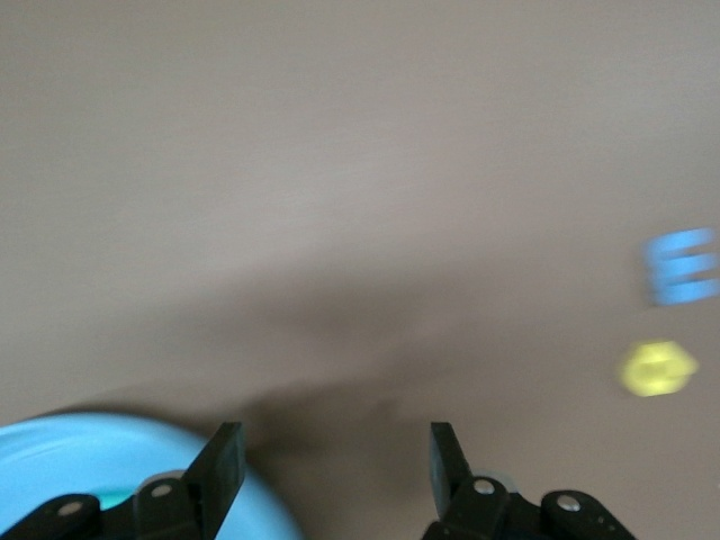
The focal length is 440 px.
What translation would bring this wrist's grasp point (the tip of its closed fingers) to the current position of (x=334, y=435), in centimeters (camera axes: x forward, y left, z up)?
(5.3, 0.4, -1.8)

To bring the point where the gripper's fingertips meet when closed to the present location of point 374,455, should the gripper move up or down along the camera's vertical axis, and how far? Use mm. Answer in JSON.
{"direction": "down", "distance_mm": 29}

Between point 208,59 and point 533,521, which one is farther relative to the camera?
point 208,59

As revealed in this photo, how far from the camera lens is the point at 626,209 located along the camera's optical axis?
227mm

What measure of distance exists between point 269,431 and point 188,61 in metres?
0.18

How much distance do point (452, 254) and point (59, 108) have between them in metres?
0.20

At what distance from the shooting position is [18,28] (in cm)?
19.1

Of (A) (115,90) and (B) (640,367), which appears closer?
(A) (115,90)

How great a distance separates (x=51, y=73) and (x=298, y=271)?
0.463ft

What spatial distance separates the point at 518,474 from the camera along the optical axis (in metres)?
0.23

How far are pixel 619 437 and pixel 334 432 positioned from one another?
0.507ft

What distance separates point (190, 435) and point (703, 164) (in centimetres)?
29.8

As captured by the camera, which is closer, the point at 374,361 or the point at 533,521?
the point at 533,521

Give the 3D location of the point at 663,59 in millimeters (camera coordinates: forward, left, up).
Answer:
(224, -155, 112)

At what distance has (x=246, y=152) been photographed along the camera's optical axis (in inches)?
8.07

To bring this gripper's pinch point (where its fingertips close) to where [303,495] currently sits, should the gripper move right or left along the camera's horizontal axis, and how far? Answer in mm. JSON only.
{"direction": "left", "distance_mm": 20}

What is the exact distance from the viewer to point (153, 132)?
0.20m

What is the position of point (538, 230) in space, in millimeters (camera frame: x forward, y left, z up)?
(223, -90, 23)

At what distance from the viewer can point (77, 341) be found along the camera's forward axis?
0.20 m

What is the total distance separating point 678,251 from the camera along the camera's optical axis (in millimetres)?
228

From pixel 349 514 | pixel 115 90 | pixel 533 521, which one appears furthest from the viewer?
pixel 349 514

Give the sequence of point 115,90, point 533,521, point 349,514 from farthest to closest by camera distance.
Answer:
point 349,514 → point 115,90 → point 533,521

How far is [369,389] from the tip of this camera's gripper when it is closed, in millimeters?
56

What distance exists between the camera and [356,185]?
0.694ft

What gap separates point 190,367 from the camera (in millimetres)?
208

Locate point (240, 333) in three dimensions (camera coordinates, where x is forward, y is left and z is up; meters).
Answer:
(0.210, 0.059, -0.028)

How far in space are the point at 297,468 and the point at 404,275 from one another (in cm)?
11.0
